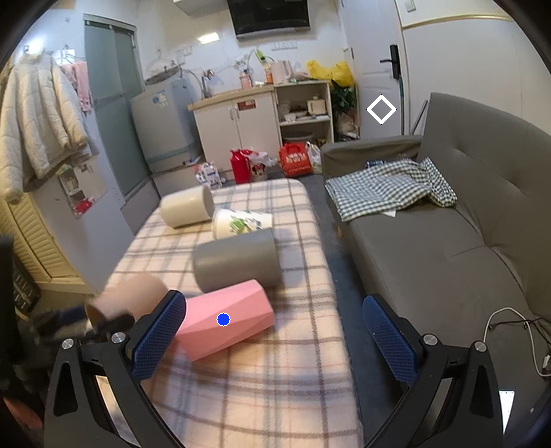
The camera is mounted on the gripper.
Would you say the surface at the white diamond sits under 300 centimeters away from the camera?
Yes.

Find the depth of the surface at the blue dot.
Its depth is about 17.7 centimeters.

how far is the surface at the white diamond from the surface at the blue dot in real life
The distance is about 172.6 centimeters.

